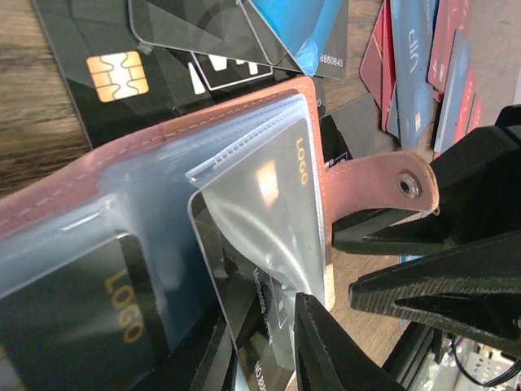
Which way should I jog the tool to line it up with the red VIP card at pixel (371, 63), left or right? Answer in a sentence.

It's right for the red VIP card at pixel (371, 63).

In the approach direction, what's the distance between the fingertips and the red VIP card at pixel (371, 63)? Roughly is fine. Tell me briefly.

Roughly 8 cm.

For alignment with the black VIP card at pixel (82, 327), is a left correction of the hand required? Answer yes or no.

Yes.

